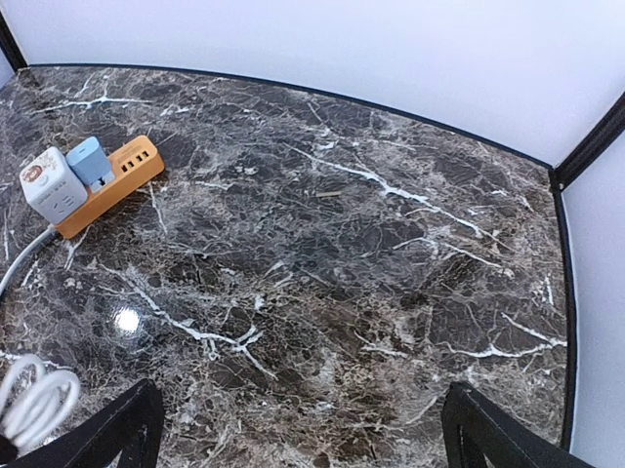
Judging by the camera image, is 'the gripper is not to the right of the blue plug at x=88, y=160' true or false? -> false
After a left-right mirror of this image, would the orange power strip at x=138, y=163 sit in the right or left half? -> right
